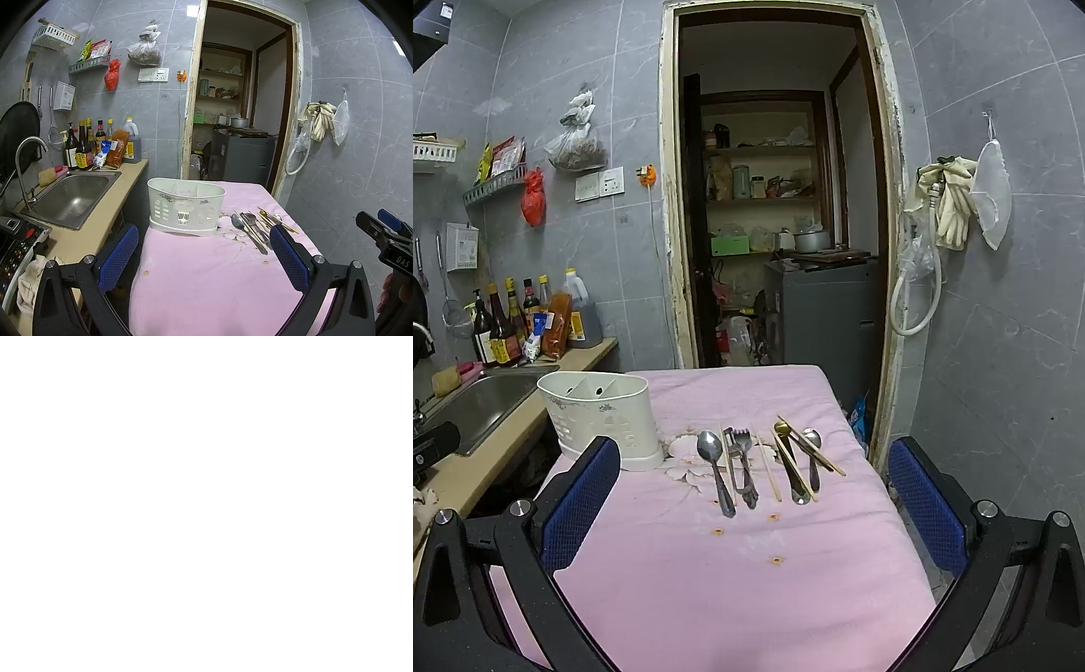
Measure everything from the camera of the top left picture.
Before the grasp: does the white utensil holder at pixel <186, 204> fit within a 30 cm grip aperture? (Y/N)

Y

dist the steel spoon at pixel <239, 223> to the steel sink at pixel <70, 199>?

80.1 cm

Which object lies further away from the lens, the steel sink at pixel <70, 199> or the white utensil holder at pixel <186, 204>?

The steel sink

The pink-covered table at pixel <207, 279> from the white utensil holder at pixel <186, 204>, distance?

17.2 cm

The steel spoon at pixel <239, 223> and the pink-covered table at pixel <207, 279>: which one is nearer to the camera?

The pink-covered table

